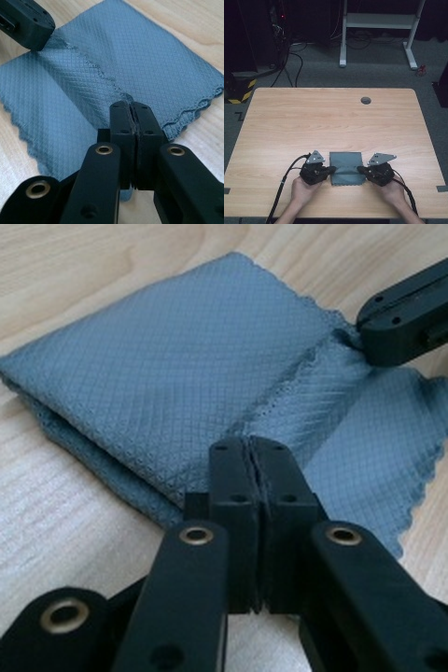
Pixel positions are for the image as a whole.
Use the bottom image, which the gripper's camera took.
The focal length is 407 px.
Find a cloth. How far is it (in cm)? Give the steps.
Position in the image: (183, 355)
Endpoints: (82, 318), (411, 517)
Size in the image = √((411 − 82)² + (517 − 318)²) = 385 px
Real size ≈ 12.2 cm
Depth = focal length × real size ÷ size in the image = 407 × 12.2 ÷ 385 = 12.9 cm
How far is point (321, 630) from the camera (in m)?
0.069
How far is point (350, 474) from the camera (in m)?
0.131
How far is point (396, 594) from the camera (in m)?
0.056
